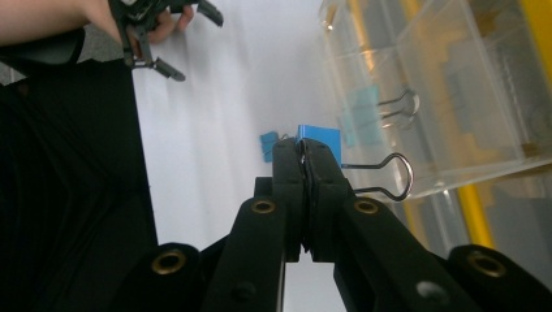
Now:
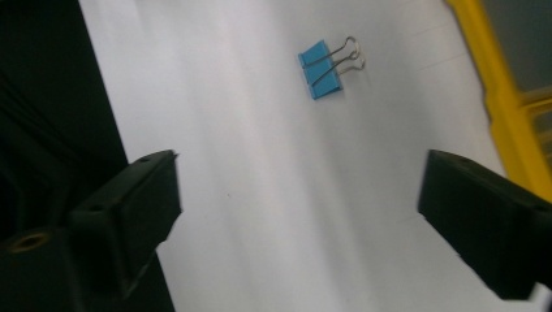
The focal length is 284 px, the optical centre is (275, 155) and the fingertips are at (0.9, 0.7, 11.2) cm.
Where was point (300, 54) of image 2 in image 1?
[261, 135]
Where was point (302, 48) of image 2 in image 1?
[263, 132]
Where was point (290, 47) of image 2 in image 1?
[256, 130]
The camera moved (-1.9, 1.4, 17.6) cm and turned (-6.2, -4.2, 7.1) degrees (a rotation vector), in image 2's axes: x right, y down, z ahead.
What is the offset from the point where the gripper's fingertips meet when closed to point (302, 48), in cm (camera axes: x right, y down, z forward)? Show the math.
In image 1: (263, 132)
Lens distortion: small
Corrected for the turn = (263, 132) rotated by (6.2, 4.2, -7.1) degrees = (279, 101)
Shift in y = 101 − 48 = 53 px
Pixels from centre = 101 − 155 = -54 px
Depth = (focal length × move down − pixels from centre × move ahead) ÷ shift = (284 × 1.4 − (-54) × 17.6) ÷ 53 = (397.6 − (-950.4)) ÷ 53 = 1348 ÷ 53 = 25.4 cm
Right of the camera = (x − centre x) × depth ÷ focal length = (302 − 275) × 25.4 ÷ 284 = 2.4 cm
Down from the camera = (y − centre y) × depth ÷ focal length = (48 − 155) × 25.4 ÷ 284 = -9.6 cm
Offset = (right, down, depth) − fingertips = (2.4, -9.6, 25.4) − (0.9, 0.7, 11.2) = (1.5, -10.3, 14.2) cm
Would closing now pinch that exact spot? no
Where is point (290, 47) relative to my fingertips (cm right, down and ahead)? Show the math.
In image 1: (256, 130)
Lens distortion: small
Corrected for the turn = (256, 130) rotated by (6.2, 4.2, -7.1) degrees = (272, 100)
Shift in y = 100 − 47 = 53 px
Pixels from centre = 100 − 155 = -55 px
Depth = (focal length × move down − pixels from centre × move ahead) ÷ shift = (284 × 1.4 − (-55) × 17.6) ÷ 53 = (397.6 − (-968)) ÷ 53 = 1365.6 ÷ 53 = 25.8 cm
Right of the camera = (x − centre x) × depth ÷ focal length = (290 − 275) × 25.8 ÷ 284 = 1.4 cm
Down from the camera = (y − centre y) × depth ÷ focal length = (47 − 155) × 25.8 ÷ 284 = -9.8 cm
Offset = (right, down, depth) − fingertips = (1.4, -9.8, 25.8) − (0.9, 0.7, 11.2) = (0.5, -10.5, 14.6) cm
Would closing now pinch that exact spot? no
